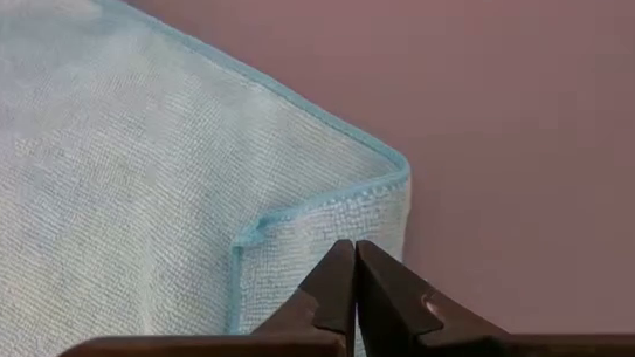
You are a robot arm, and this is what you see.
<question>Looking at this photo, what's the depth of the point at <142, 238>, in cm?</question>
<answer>Around 15.1 cm.</answer>
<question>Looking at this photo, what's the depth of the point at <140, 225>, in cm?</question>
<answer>Around 15.3 cm.</answer>
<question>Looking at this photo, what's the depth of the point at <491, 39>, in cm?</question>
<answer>Around 17.7 cm.</answer>
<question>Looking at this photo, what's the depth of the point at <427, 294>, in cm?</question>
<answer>Around 7.1 cm.</answer>
